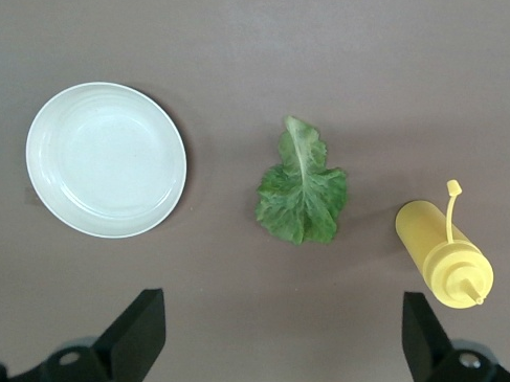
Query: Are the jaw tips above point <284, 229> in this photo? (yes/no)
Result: No
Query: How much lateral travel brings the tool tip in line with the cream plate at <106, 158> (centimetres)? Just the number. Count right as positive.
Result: -25.5
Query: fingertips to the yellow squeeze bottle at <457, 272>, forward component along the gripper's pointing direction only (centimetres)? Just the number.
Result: 20.7
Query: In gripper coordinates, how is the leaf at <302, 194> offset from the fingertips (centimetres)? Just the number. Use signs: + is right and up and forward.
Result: [-0.2, -3.3, 35.7]
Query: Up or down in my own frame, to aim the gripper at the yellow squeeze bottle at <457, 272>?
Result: down
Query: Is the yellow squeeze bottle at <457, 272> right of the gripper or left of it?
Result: right
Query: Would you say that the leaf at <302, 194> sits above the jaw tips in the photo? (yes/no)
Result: Yes
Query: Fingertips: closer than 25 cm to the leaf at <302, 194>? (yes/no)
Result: No
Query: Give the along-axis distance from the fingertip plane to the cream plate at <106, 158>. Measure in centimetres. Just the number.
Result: 36.3
